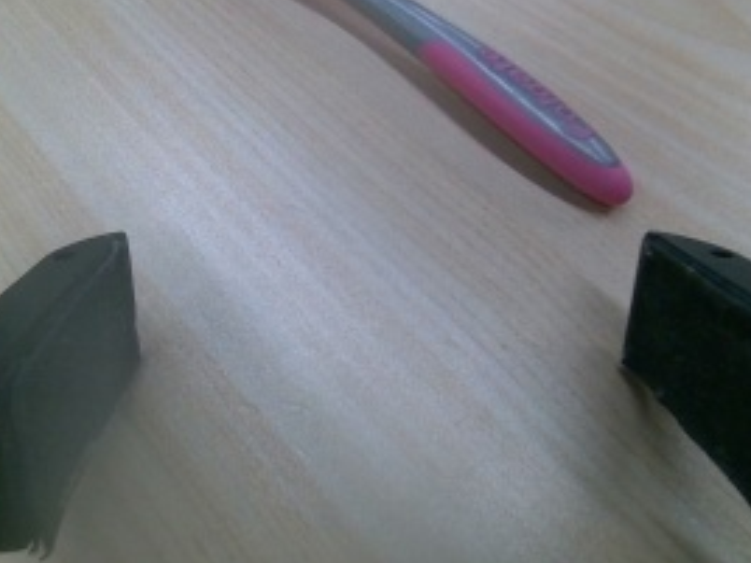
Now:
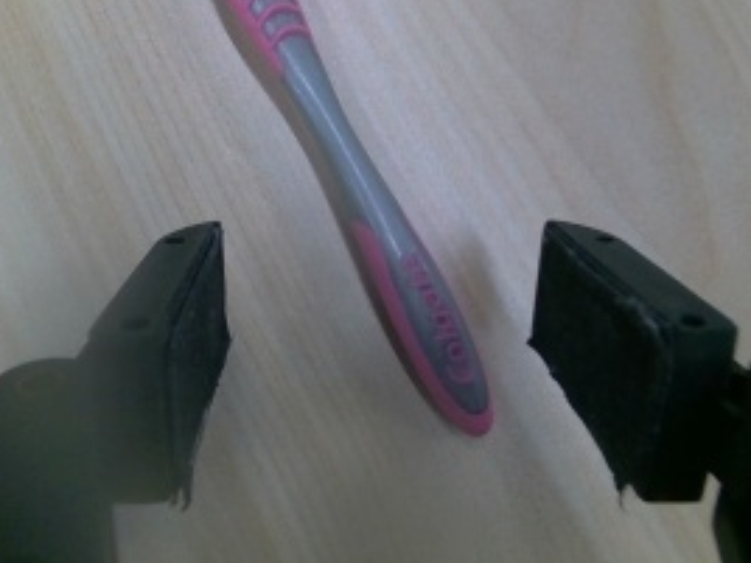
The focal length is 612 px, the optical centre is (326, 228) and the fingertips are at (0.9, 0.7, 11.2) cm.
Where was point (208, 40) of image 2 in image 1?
out of view
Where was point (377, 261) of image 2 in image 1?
[449, 63]
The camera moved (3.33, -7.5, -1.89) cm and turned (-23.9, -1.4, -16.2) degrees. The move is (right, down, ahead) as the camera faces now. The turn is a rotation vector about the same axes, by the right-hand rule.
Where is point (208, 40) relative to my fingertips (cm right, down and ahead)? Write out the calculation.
In image 1: out of view, so can't triangulate
Estimated depth ≈ 12.8 cm
Right of the camera = (x − centre x) × depth / focal length = (208 − 326) × 12.8 / 612 = -2.5 cm
Down from the camera = (y − centre y) × depth / focal length = (40 − 228) × 12.8 / 612 = -3.9 cm
From the fingertips = (right, down, depth) − fingertips = (-2.5, -3.9, 12.8) − (0.9, 0.7, 11.2) = (-3.4, -4.6, 1.6) cm
Between the fingers? no
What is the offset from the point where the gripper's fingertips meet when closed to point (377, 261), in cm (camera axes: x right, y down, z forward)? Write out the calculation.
In image 1: (449, 63)
Lens distortion: small
Corrected for the turn = (449, 63) rotated by (23.9, 1.4, 16.2) degrees = (586, -206)
Parallax in y = -206 − 261 = -467 px
Pixels from centre = -206 − 228 = -434 px
Depth = (focal length × move down − pixels from centre × move ahead) / parallax = (612 × (-7.5) − (-434) × (-1.89)) / (-467) = (-4590 − 820.26) / (-467) = -5410.26 / (-467) = 11.6 cm
Right of the camera = (x − centre x) × depth / focal length = (377 − 326) × 11.6 / 612 = 1.0 cm
Down from the camera = (y − centre y) × depth / focal length = (261 − 228) × 11.6 / 612 = 0.6 cm
From the fingertips = (right, down, depth) − fingertips = (1.0, 0.6, 11.6) − (0.9, 0.7, 11.2) = (0.1, -0.1, 0.4) cm
Between the fingers? yes
